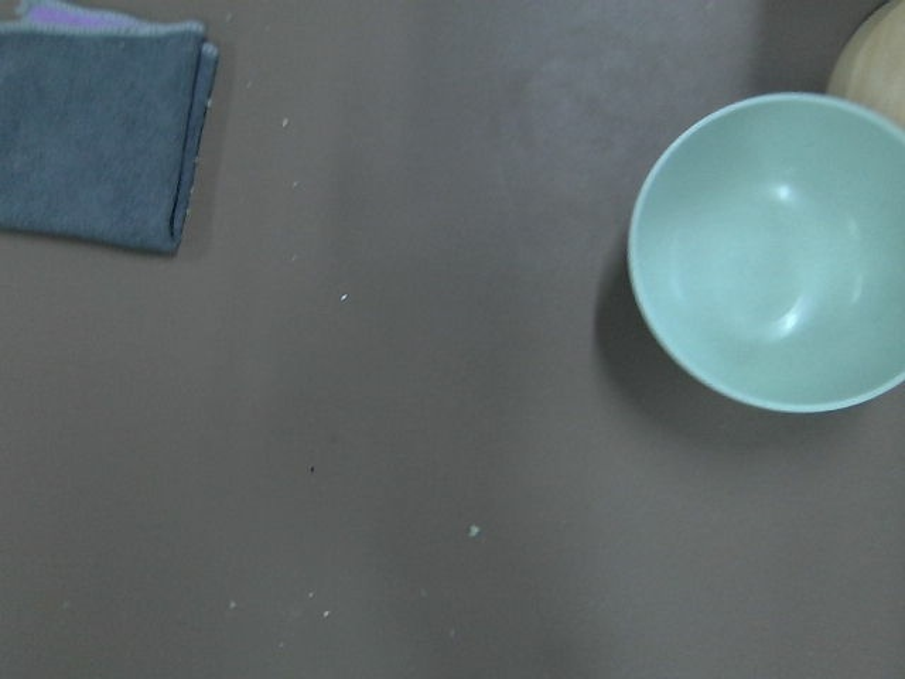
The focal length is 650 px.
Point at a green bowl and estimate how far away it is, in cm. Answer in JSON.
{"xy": [768, 232], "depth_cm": 31.4}
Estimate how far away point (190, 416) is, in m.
0.35
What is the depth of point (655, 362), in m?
0.33
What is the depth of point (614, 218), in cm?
33.2
